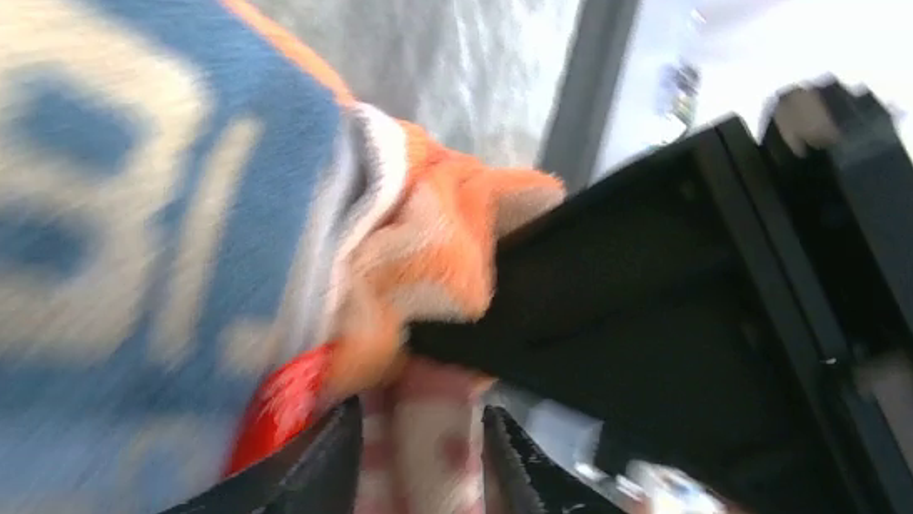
Prompt: left or right of the gripper, the patterned towel at (166, 211)?
Response: Relative to the gripper, the patterned towel at (166, 211) is on the left.

Prompt: What's the camera's distance to the patterned towel at (166, 211)? A rough figure will do.
Response: The picture puts the patterned towel at (166, 211) at a depth of 10cm.

